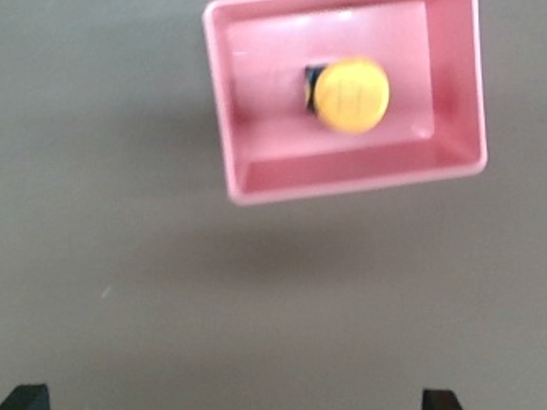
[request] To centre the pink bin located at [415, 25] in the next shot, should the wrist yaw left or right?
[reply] Right
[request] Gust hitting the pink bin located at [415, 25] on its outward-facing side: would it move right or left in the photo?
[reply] Left
